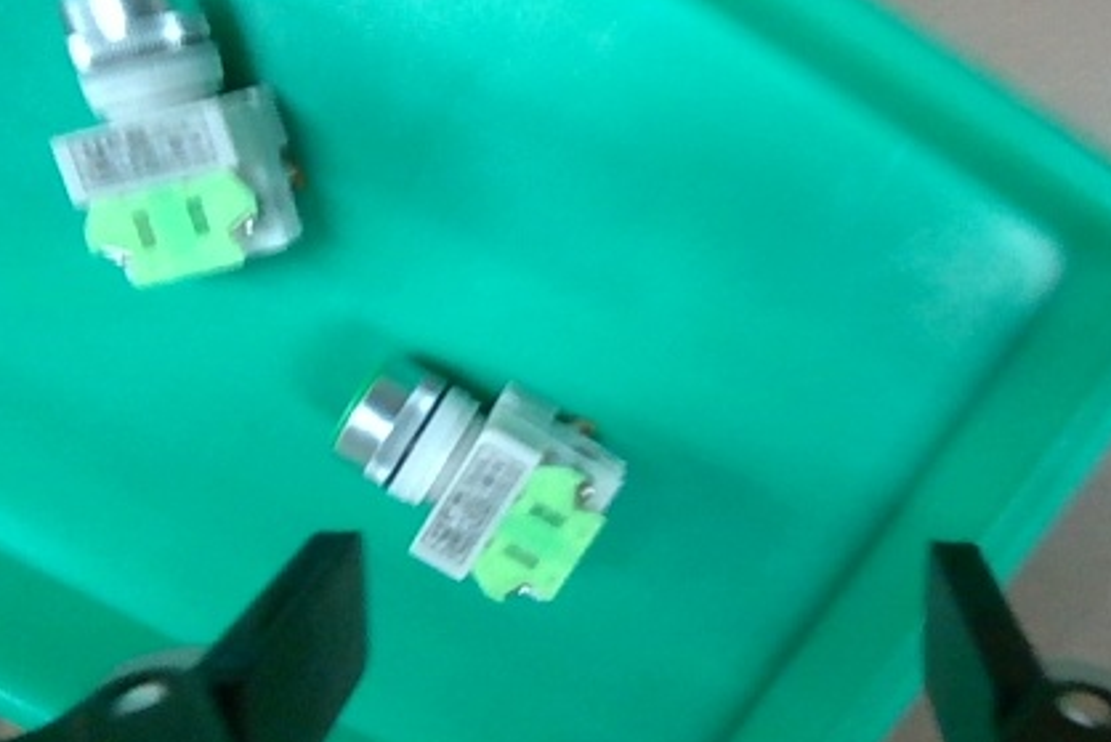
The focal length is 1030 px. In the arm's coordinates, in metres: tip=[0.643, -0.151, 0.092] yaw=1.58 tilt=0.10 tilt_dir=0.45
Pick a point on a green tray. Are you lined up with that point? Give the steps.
Green tray: at (649, 102)
Where the gripper would land: (652, 399)
Gap right in the picture: about 0.003 m
Gap up in the picture: about 0.075 m
Picture right, in the arm's axes = (cos(yaw), sin(yaw)) = (cos(1.58), sin(1.58)) = (-0.009, 1.000)
Picture up, in the arm's axes = (-sin(yaw), cos(yaw)) = (-1.000, -0.009)
Move = gap right * picture right + gap up * picture up = 0.003 * (-0.009, 1.000) + 0.075 * (-1.000, -0.009) = (-0.075, 0.002) m
New position = tip + move = (0.643, -0.151) + (-0.075, 0.002) = (0.568, -0.149) m
Distance to move = sqrt((-0.075)^2 + 0.002^2) = 0.075 m
Lined up (within 0.02 m)? 0.075 >= 0.02, so no
